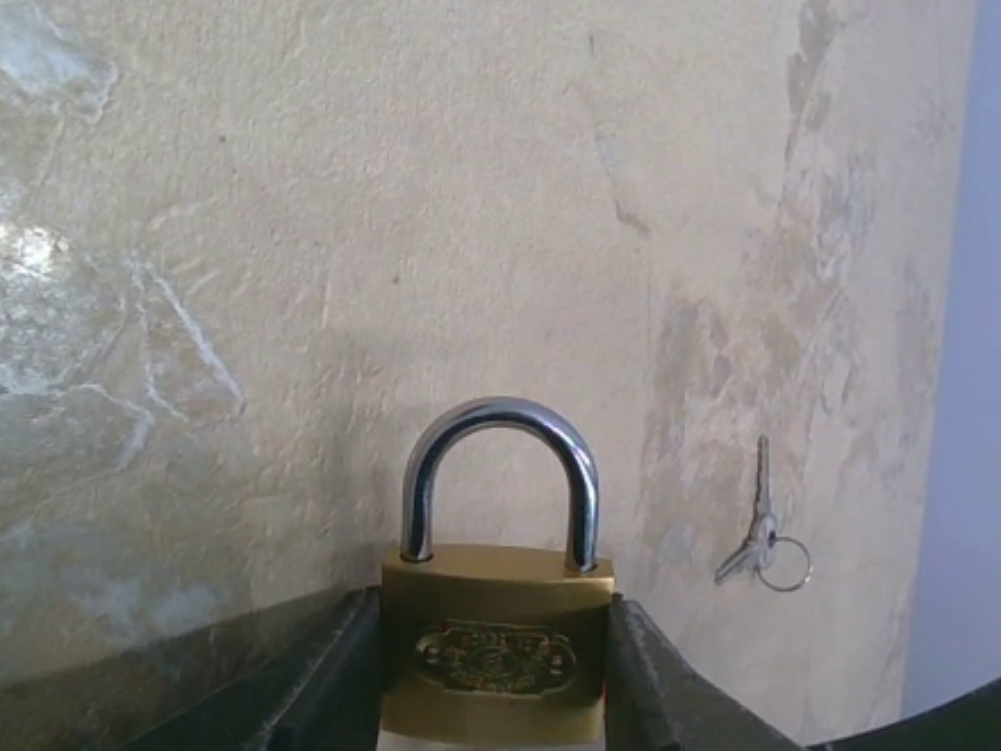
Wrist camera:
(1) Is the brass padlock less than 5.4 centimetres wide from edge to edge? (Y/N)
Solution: Y
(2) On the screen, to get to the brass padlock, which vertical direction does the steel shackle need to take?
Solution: down
